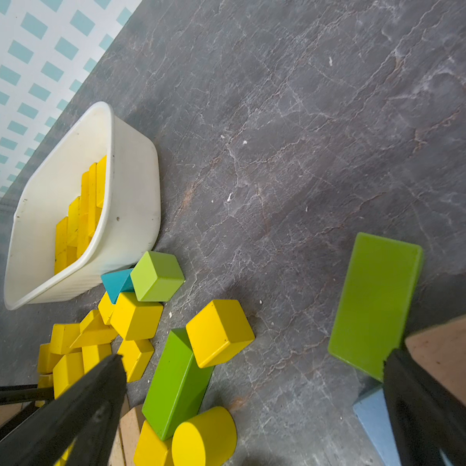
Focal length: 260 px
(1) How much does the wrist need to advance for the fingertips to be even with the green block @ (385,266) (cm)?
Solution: Roughly 3.8 centimetres
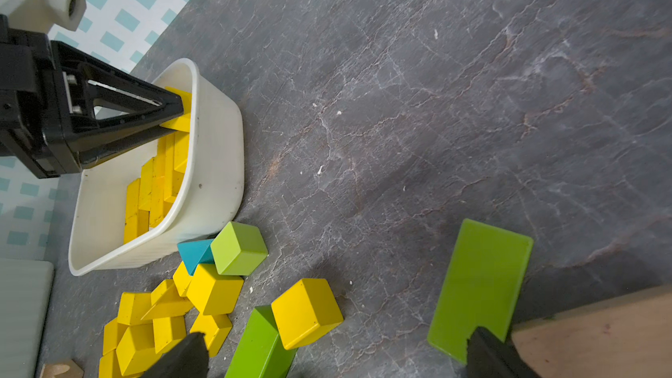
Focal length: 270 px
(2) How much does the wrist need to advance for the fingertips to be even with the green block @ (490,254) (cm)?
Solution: Roughly 3.5 centimetres
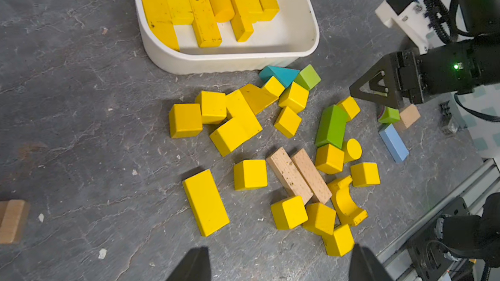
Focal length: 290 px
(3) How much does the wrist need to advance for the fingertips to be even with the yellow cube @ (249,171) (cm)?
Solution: Roughly 20.1 centimetres
